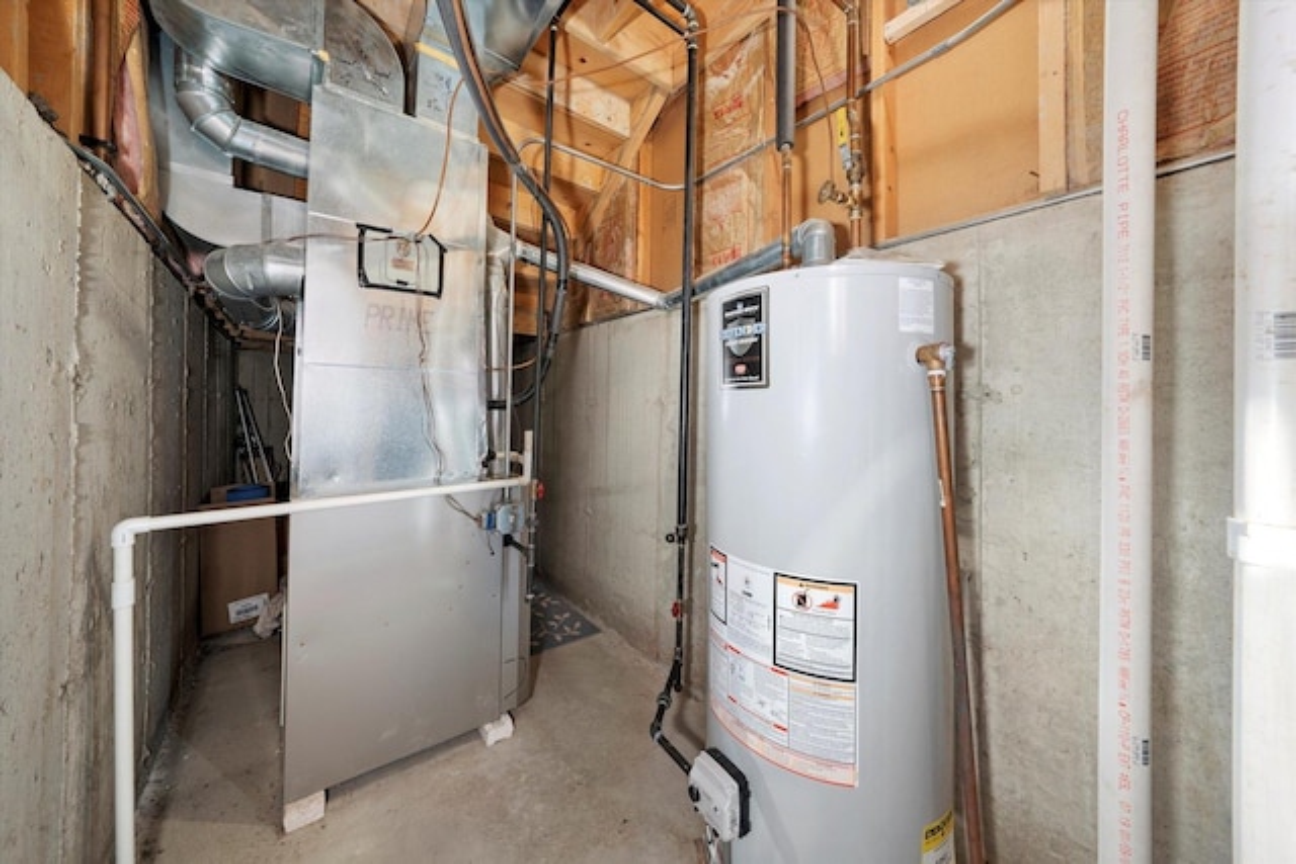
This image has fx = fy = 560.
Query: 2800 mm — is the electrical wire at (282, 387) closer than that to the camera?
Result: yes
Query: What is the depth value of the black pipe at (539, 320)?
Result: 171.4 cm
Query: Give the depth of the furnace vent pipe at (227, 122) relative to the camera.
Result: 149.3 cm
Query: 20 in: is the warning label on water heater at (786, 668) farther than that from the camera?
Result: yes
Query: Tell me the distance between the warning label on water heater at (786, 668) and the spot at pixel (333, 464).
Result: 116.9 cm
